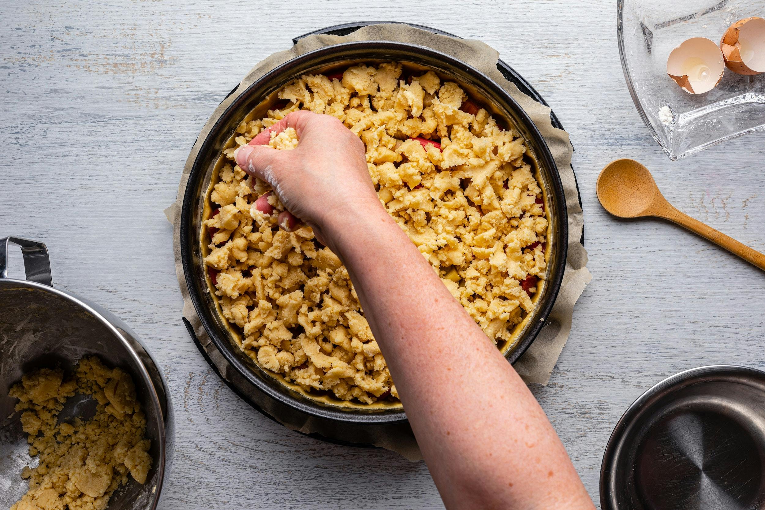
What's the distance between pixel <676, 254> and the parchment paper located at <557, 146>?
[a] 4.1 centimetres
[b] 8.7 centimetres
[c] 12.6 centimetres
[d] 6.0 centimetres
c
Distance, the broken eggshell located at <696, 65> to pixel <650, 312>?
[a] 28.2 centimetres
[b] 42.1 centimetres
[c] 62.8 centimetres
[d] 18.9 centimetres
d
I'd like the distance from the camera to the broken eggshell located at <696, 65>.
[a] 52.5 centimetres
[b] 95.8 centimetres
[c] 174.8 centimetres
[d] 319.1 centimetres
a
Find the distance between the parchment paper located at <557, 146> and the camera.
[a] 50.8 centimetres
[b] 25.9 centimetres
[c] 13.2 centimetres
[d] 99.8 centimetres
a
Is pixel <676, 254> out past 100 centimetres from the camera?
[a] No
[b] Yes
a
